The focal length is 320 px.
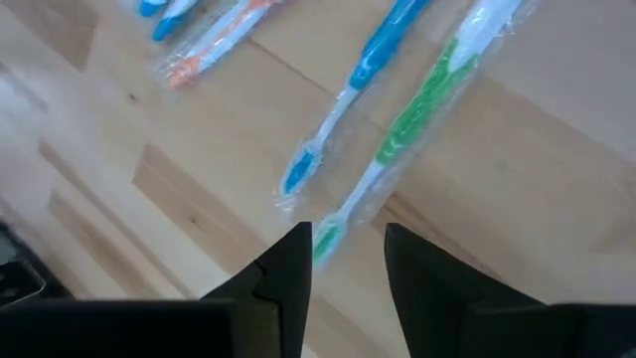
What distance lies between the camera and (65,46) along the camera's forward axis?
0.772 feet

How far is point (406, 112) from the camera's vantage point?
0.15m

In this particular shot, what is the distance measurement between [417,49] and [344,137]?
5.3 centimetres

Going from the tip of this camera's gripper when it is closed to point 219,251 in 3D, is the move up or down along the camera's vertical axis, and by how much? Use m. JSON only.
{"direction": "down", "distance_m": 0.028}

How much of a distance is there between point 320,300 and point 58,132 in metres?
0.25

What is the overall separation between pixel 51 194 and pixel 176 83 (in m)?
0.17

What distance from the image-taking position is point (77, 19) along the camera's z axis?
0.741 ft

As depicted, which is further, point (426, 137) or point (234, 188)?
point (234, 188)

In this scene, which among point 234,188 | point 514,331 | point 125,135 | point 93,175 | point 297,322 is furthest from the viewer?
point 93,175

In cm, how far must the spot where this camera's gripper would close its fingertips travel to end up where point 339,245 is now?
6.9

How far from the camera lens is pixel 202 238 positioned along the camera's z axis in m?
0.21

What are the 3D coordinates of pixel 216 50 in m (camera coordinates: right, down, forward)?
(-0.058, -0.074, 0.184)

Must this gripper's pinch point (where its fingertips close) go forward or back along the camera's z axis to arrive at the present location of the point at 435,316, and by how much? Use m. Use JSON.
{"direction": "back", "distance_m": 0.041}

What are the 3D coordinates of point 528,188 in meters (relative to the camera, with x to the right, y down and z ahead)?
(0.089, 0.004, 0.137)

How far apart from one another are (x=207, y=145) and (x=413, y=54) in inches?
5.09

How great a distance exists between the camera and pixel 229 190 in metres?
0.20

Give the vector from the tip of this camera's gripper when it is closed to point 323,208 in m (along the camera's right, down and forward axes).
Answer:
(-0.008, -0.003, 0.067)

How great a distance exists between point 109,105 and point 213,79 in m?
0.10

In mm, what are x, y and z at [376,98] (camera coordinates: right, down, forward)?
(28, -39, 155)

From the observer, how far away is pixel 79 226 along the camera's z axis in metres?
0.27

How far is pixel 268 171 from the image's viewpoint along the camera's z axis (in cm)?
18.6

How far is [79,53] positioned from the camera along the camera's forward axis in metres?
0.23

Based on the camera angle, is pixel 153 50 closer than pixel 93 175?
Yes

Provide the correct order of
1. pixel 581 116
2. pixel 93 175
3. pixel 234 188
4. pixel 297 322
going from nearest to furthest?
pixel 297 322 → pixel 581 116 → pixel 234 188 → pixel 93 175

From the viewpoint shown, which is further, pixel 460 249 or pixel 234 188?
pixel 234 188

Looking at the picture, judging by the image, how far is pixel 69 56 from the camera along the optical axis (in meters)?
0.24

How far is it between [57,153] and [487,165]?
312 millimetres
